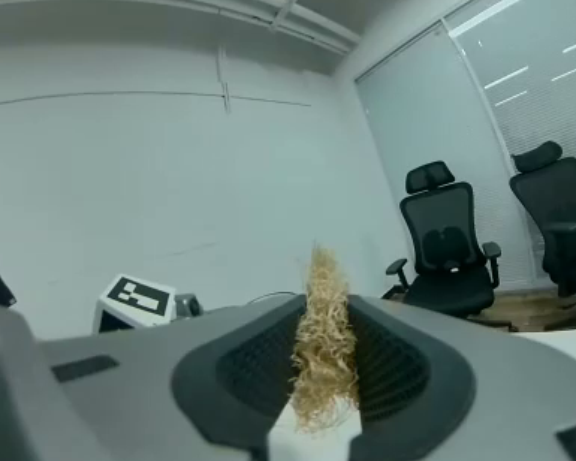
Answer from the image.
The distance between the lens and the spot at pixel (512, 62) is eighty-two centimetres.
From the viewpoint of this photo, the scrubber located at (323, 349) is ten centimetres away.
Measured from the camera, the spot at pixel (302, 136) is one hundred ninety-three centimetres away.
